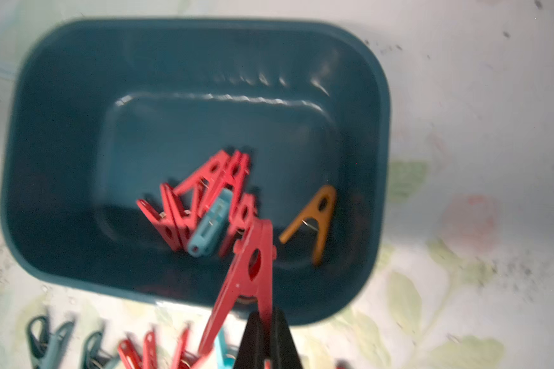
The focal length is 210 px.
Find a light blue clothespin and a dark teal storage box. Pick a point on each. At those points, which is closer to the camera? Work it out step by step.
Light blue clothespin: pixel (205, 238), depth ≈ 17.1 cm
Dark teal storage box: pixel (137, 96), depth ≈ 20.7 cm
Compare the depths: 17.1 < 20.7
Closer to the camera: light blue clothespin
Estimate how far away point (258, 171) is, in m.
0.19
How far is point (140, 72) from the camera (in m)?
0.18
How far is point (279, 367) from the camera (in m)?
0.06
